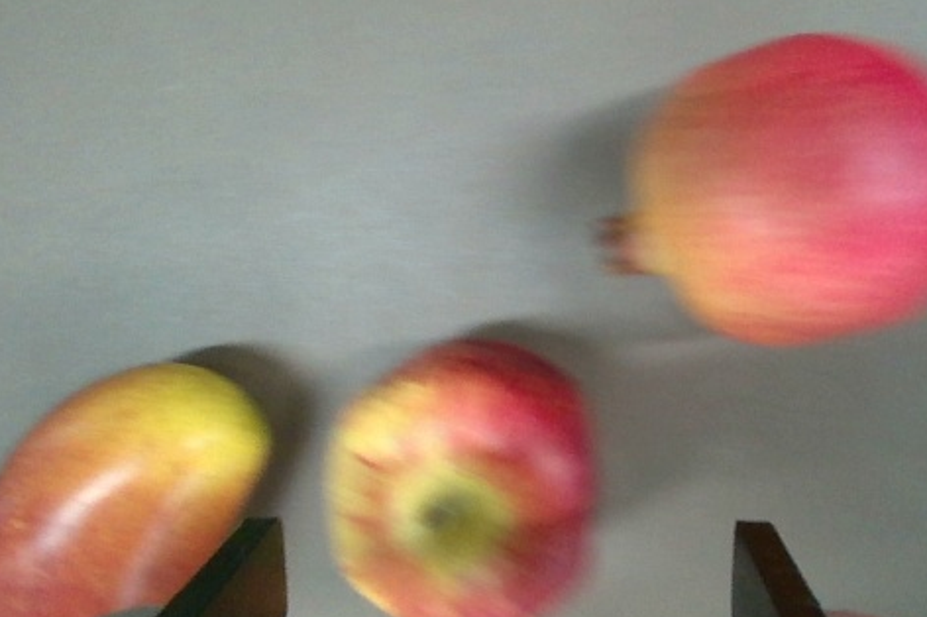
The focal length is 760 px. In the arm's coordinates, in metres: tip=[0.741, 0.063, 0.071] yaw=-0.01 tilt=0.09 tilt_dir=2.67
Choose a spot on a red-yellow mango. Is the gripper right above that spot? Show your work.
Red-yellow mango: pixel (99, 513)
Spot straight below the gripper: (513, 546)
Gap right in the picture ≈ -0.110 m
Gap up in the picture ≈ 0.001 m
Picture right, in the arm's axes = (cos(yaw), sin(yaw)) = (cos(-0.01), sin(-0.01)) = (1.000, -0.010)
Picture up, in the arm's axes = (-sin(yaw), cos(yaw)) = (0.010, 1.000)
Move = gap right × picture right + gap up × picture up = -0.110 × (1.000, -0.010) + 0.001 × (0.010, 1.000) = (-0.110, 0.002) m
New position = tip + move = (0.741, 0.063) + (-0.110, 0.002) = (0.631, 0.065) m
Length of the move = √((-0.110)² + 0.002²) = 0.110 m
Lined up (within 0.02 m)? 0.110 ≥ 0.02, so no
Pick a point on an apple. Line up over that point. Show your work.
Apple: pixel (460, 513)
Spot straight below the gripper: (513, 546)
Gap right in the picture ≈ -0.012 m
Gap up in the picture ≈ 0.008 m
Picture right, in the arm's axes = (cos(yaw), sin(yaw)) = (cos(-0.01), sin(-0.01)) = (1.000, -0.010)
Picture up, in the arm's axes = (-sin(yaw), cos(yaw)) = (0.010, 1.000)
Move = gap right × picture right + gap up × picture up = -0.012 × (1.000, -0.010) + 0.008 × (0.010, 1.000) = (-0.012, 0.008) m
New position = tip + move = (0.741, 0.063) + (-0.012, 0.008) = (0.729, 0.071) m
Length of the move = √((-0.012)² + 0.008²) = 0.014 m
Lined up already (within 0.02 m)? 0.014 < 0.02, so yes
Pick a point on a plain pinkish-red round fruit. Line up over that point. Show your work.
Plain pinkish-red round fruit: pixel (808, 189)
Spot straight below the gripper: (513, 546)
Gap right in the picture ≈ 0.062 m
Gap up in the picture ≈ 0.079 m
Picture right, in the arm's axes = (cos(yaw), sin(yaw)) = (cos(-0.01), sin(-0.01)) = (1.000, -0.010)
Picture up, in the arm's axes = (-sin(yaw), cos(yaw)) = (0.010, 1.000)
Move = gap right × picture right + gap up × picture up = 0.062 × (1.000, -0.010) + 0.079 × (0.010, 1.000) = (0.063, 0.078) m
New position = tip + move = (0.741, 0.063) + (0.063, 0.078) = (0.804, 0.141) m
Length of the move = √(0.063² + 0.078²) = 0.100 m
Lined up already (within 0.02 m)? 0.100 ≥ 0.02, so no
